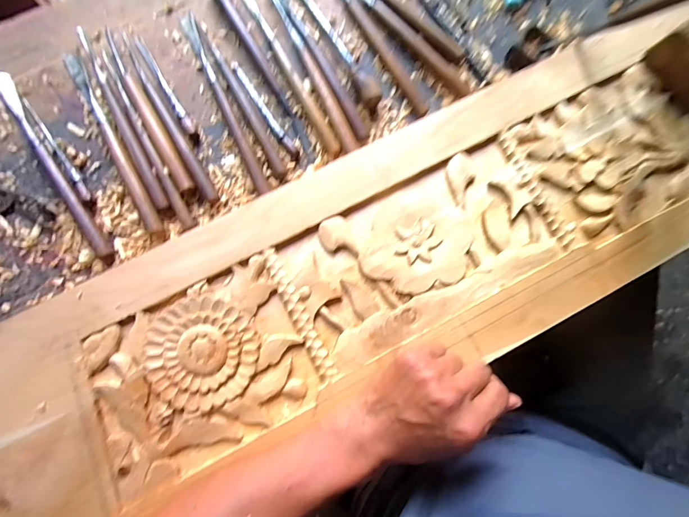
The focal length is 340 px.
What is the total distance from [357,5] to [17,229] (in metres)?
0.493

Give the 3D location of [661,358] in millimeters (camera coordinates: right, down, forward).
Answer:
(833, 263, 895)

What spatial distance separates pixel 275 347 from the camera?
0.337 m

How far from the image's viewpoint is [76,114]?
1.360ft

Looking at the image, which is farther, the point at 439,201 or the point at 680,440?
the point at 680,440

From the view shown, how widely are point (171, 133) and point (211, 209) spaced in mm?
102

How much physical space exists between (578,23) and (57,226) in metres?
0.703

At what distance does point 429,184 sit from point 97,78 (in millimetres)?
418

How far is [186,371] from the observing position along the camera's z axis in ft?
1.089

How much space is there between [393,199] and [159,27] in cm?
36.8

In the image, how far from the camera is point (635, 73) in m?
0.385

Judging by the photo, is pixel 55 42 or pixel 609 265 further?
pixel 55 42

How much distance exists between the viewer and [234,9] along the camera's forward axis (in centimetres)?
41.9

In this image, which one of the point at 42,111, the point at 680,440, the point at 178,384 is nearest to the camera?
the point at 178,384

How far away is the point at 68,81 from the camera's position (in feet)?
1.367

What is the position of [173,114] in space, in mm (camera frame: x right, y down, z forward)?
(-205, -172, 409)

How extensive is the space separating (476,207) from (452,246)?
51 mm

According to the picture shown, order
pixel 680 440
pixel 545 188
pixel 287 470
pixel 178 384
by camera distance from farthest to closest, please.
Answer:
pixel 680 440
pixel 545 188
pixel 178 384
pixel 287 470

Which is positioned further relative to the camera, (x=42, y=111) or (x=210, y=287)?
(x=42, y=111)

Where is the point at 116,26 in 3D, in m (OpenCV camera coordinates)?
(-0.285, -0.290, 0.425)

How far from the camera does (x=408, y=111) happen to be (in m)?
0.429

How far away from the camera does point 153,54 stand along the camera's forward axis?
1.378ft

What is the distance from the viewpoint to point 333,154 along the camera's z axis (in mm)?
411
